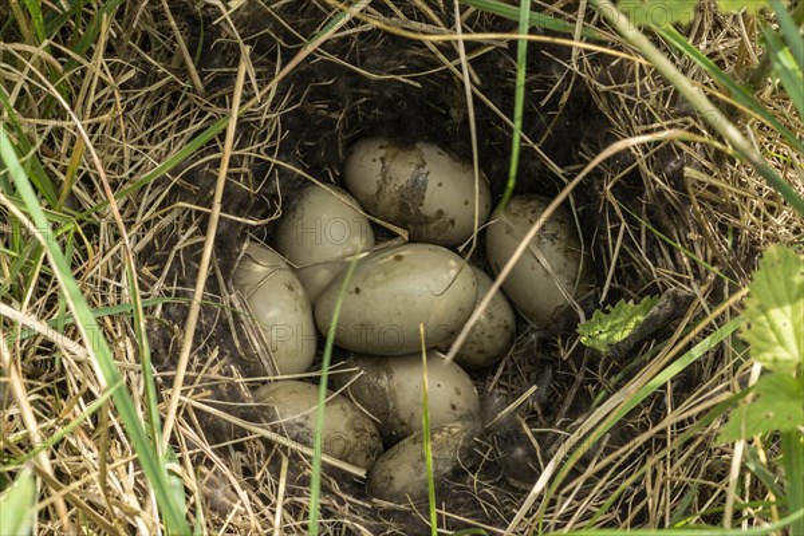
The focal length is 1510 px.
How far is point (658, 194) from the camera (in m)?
0.55
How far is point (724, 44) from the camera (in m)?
0.56
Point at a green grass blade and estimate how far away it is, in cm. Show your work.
Location: (643, 395)
Opposite edges: (547, 492), (741, 318)
Apparent span = sqrt((741 - 547)**2 + (492 - 318)**2) = 261 px
Real span ~ 8.1 cm
Depth = focal length * real span / apparent span = 1510 * 8.1 / 261 = 46.9 cm
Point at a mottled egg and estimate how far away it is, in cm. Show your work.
Location: (399, 300)
Opposite edges: (316, 323), (475, 279)
Apparent span = sqrt((475 - 316)**2 + (323 - 279)**2) = 165 px
Real span ~ 6.1 cm
Depth = focal length * real span / apparent span = 1510 * 6.1 / 165 = 55.8 cm
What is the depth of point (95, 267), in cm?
50.7
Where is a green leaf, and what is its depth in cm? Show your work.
Location: (614, 323)
Opposite edges: (580, 341), (658, 298)
Apparent span = sqrt((658 - 580)**2 + (341 - 298)**2) = 89 px
Real span ~ 3.2 cm
Depth = focal length * real span / apparent span = 1510 * 3.2 / 89 = 54.3 cm
